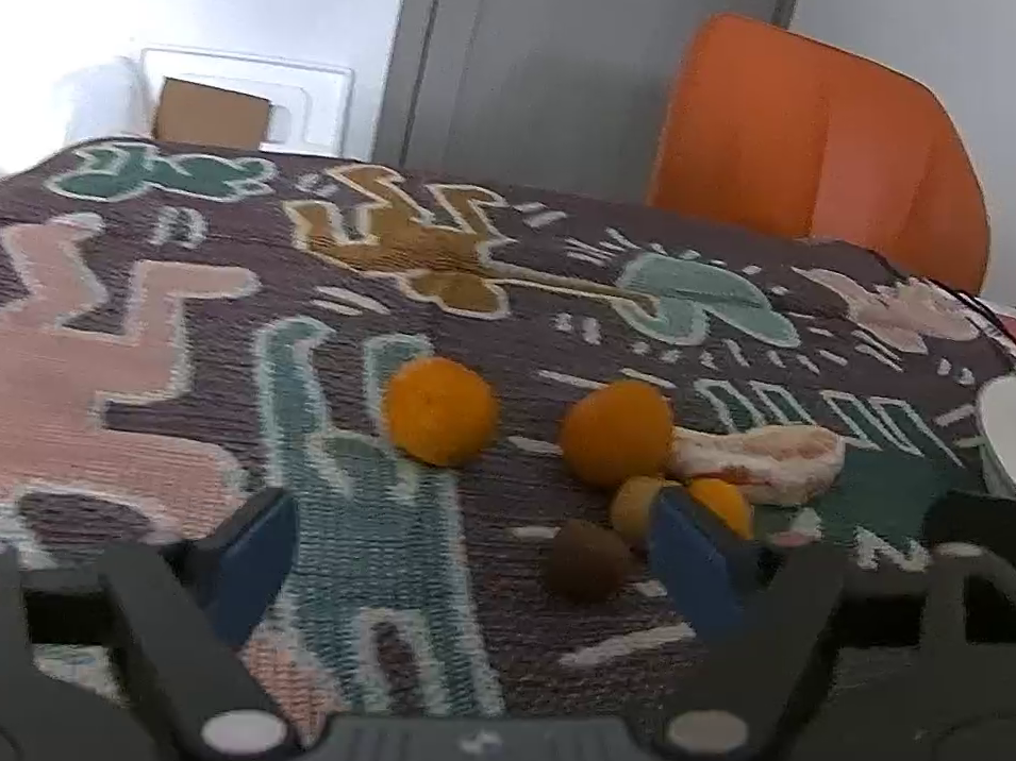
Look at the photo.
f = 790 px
Looking at the picture, what's the actual width of the small orange fruit at (x=436, y=407)?
A) 4.1 in B) 2.5 in C) 1.5 in D) 6.7 in
C)
From where this photo was taken, how far away is the small orange fruit at (x=436, y=407)?
A) 6.4 in B) 9.8 in
B)
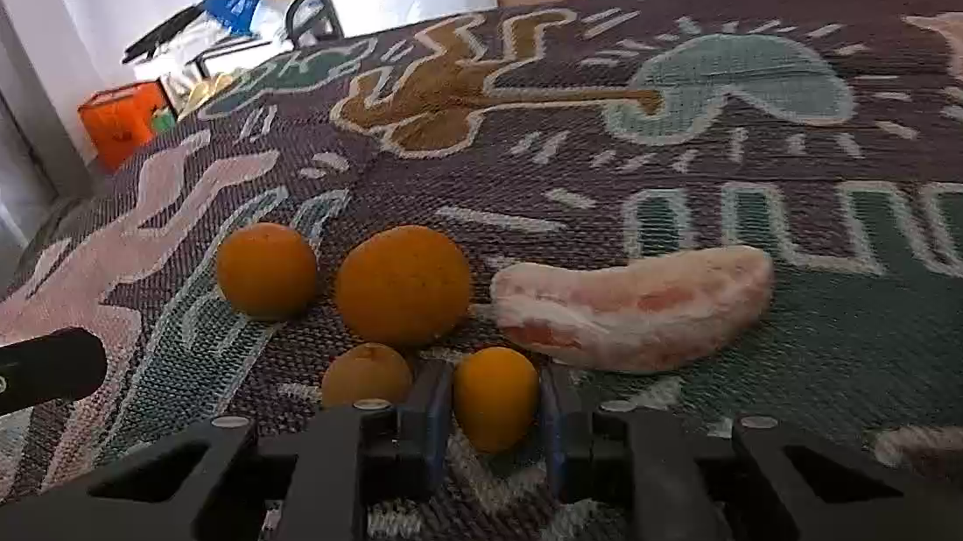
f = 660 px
From where this photo was taken, how far away is the peeled segment at (x=650, y=315)?
A) 12.6 in B) 6.7 in
B)
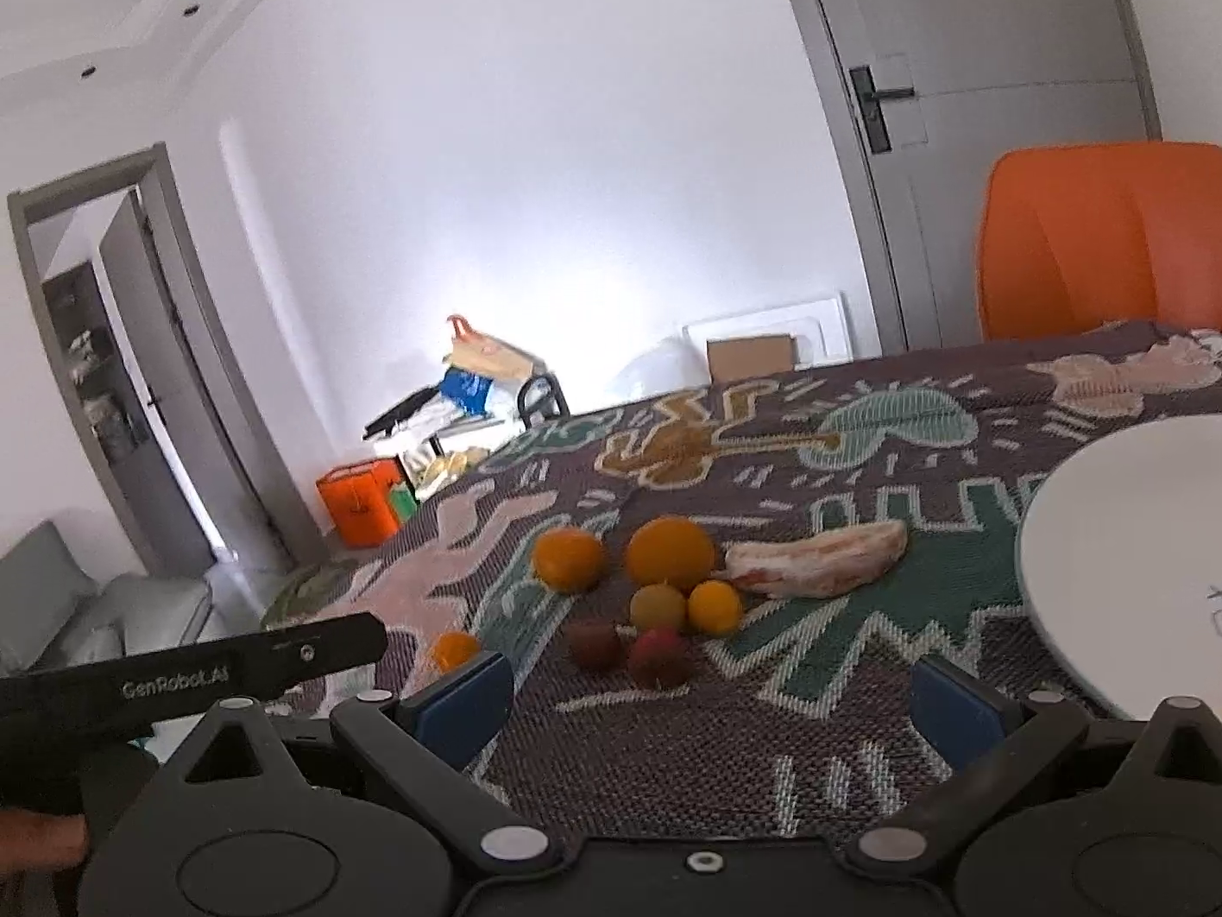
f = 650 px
From where this photo was taken, how far away is the plate at (x=1169, y=535)?
A) 8.7 in B) 2.2 in C) 4.4 in
A)
